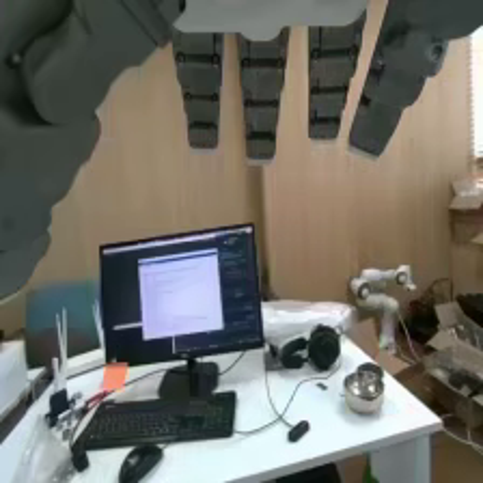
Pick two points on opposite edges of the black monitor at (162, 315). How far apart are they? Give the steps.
True span ≈ 53.3 cm
Edges: (105, 321), (259, 305)
Span in pixels = sqrt((259 - 105)^2 + (321 - 305)^2) = 155 px
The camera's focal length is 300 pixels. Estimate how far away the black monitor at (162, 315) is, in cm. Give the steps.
Depth = focal length * true span / span in pixels = 300 * 53.3 / 155 = 103.2 cm
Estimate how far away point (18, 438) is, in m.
0.881
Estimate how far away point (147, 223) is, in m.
2.666
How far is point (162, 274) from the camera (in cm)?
102.5
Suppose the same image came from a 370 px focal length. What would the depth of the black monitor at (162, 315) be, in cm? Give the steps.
Depth = focal length * true span / span in pixels = 370 * 53.3 / 155 = 127.2 cm
